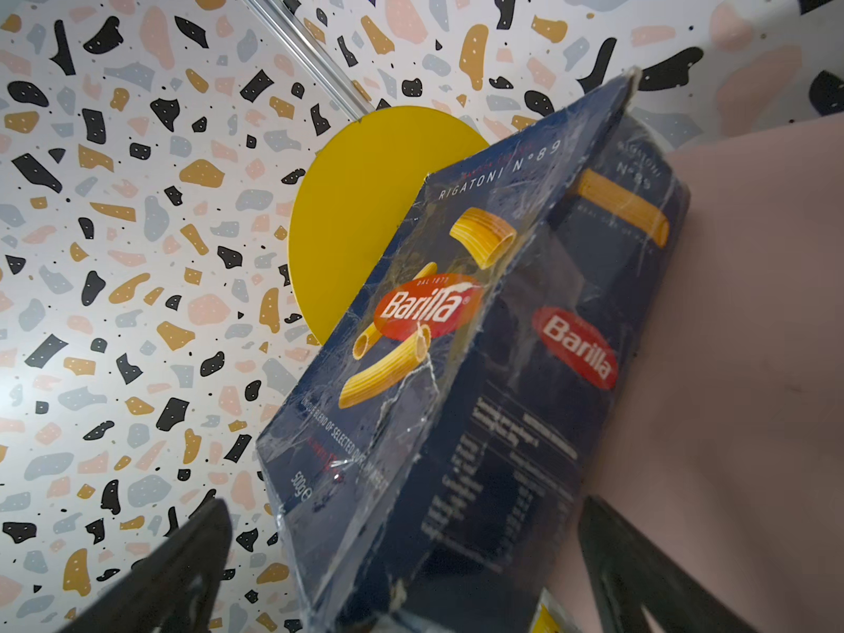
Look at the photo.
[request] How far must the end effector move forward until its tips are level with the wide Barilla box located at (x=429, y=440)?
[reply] Roughly 0.7 centimetres.
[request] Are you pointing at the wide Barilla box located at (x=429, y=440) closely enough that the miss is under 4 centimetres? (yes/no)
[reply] Yes.
